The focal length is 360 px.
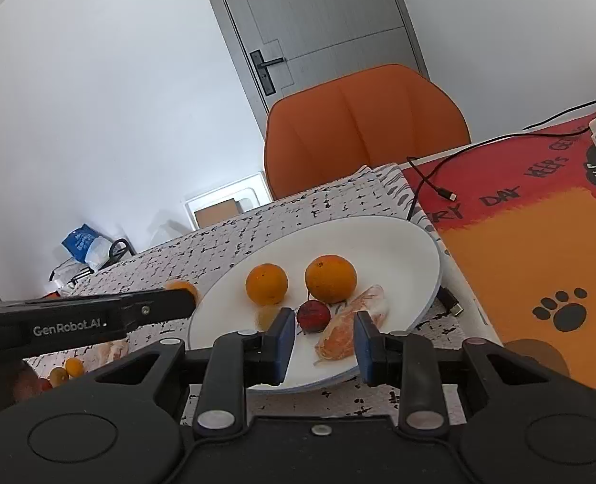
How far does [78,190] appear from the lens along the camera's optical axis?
1.898 metres

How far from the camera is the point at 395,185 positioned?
46.5 cm

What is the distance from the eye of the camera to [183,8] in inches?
57.41

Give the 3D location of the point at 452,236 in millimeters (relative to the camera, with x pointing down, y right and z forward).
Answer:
(-5, 153, 333)

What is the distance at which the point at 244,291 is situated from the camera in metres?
0.337

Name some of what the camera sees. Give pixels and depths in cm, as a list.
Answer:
- desk (550, 261): 24.0 cm
- dark red fruit (313, 314): 26.9 cm

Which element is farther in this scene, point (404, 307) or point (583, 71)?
point (583, 71)

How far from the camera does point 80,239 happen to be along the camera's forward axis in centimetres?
185.2

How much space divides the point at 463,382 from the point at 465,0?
1.264m

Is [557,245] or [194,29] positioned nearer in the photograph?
[557,245]

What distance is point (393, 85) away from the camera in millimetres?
787

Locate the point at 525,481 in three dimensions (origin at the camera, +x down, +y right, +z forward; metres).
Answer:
(0.036, 0.032, 0.035)

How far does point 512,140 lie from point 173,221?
1.826 meters

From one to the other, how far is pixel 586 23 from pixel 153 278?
0.948 m

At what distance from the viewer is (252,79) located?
5.315 feet

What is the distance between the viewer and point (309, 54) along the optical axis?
5.125 feet

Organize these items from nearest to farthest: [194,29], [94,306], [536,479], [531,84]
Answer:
[536,479], [94,306], [531,84], [194,29]

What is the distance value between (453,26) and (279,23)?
83.6cm
